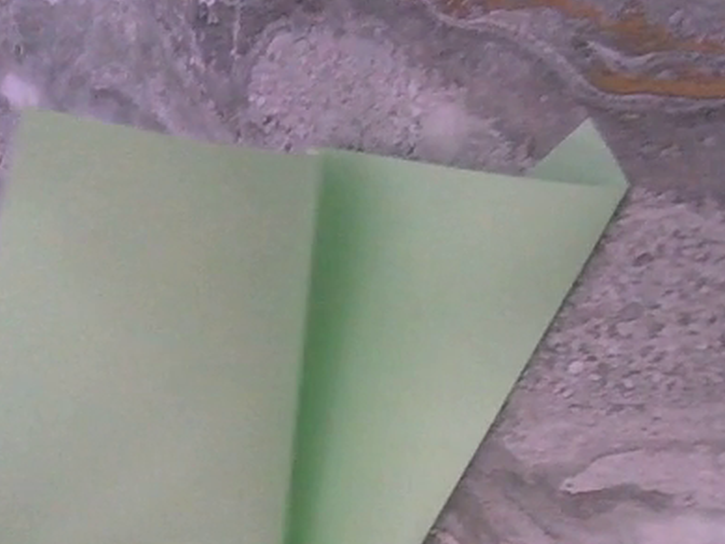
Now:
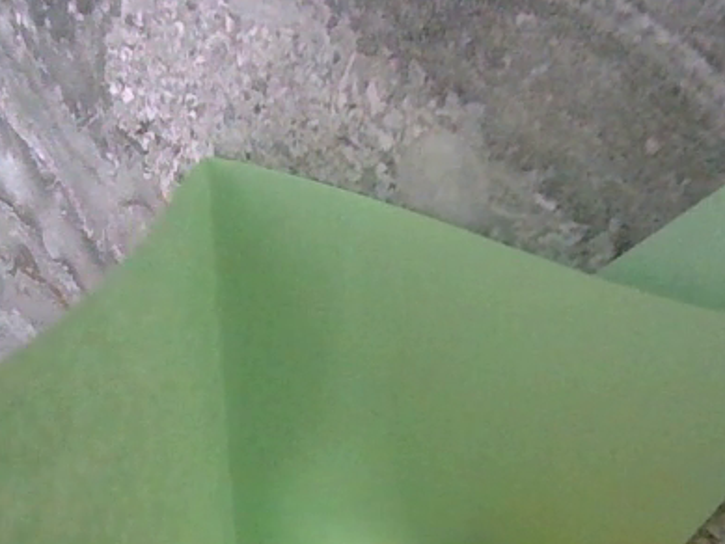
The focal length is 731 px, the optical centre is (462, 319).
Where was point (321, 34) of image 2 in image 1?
[387, 58]
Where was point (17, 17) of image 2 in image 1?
[192, 60]
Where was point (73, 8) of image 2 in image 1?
[234, 52]
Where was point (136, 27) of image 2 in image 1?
[275, 60]
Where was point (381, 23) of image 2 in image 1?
[419, 51]
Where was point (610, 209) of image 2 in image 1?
[525, 132]
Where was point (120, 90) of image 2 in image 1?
[256, 98]
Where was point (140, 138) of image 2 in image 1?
[265, 126]
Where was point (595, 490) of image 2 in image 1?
[514, 283]
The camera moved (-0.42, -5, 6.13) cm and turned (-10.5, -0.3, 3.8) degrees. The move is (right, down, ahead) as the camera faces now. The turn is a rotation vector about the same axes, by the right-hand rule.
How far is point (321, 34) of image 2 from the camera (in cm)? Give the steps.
In image 1: (387, 58)
Lens distortion: small
Corrected for the turn = (387, 58) rotated by (10.5, 0.3, -3.8) degrees = (361, -99)
Disparity in y = -99 − 34 = -133 px
Pixels from centre = -99 − 319 = -418 px
Depth = (focal length × move down − pixels from centre × move ahead) ÷ disparity = (731 × (-5) − (-418) × 6.13) ÷ (-133) = (-3655 − (-2562.34)) ÷ (-133) = -1092.66 ÷ (-133) = 8.2 cm
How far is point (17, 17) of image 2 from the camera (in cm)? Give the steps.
In image 1: (192, 60)
Lens distortion: small
Corrected for the turn = (192, 60) rotated by (10.5, 0.3, -3.8) degrees = (151, -82)
Disparity in x = 151 − 17 = 134 px
Pixels from centre = 151 − 462 = -311 px
Depth = (focal length × move right − pixels from centre × move ahead) ÷ disparity = (731 × (-0.42) − (-311) × 6.13) ÷ 134 = (-307.02 − (-1906.43)) ÷ 134 = 1599.41 ÷ 134 = 11.9 cm
